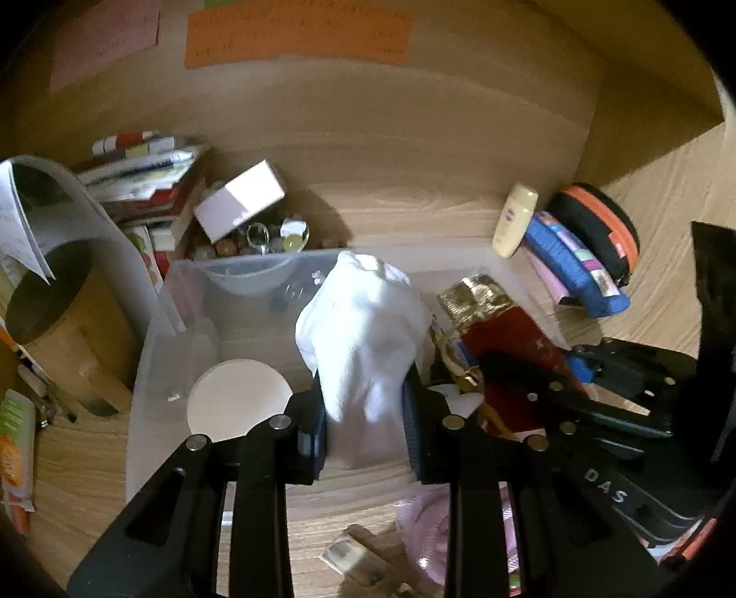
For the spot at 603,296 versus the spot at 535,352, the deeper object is the spot at 603,296.
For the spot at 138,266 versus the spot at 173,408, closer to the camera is the spot at 173,408.
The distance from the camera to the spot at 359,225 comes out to 12.6 in.
